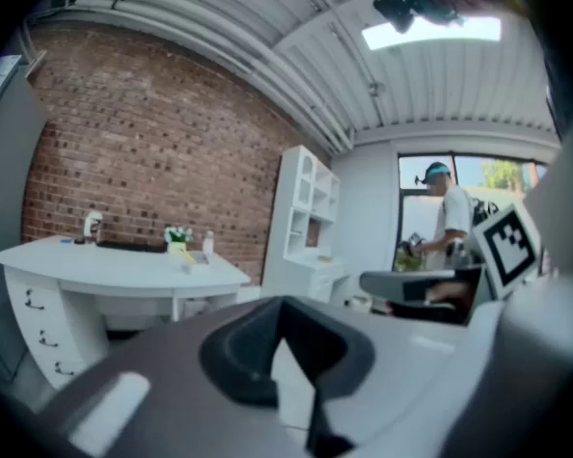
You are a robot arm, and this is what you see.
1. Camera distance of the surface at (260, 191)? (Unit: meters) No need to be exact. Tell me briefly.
1.4 m or so.
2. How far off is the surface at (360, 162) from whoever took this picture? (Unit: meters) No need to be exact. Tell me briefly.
About 2.1 m.
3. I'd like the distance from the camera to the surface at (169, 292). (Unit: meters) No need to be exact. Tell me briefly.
Roughly 0.4 m from the viewpoint.
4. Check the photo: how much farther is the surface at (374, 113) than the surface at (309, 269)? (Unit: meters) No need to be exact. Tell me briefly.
Around 0.5 m, I think.
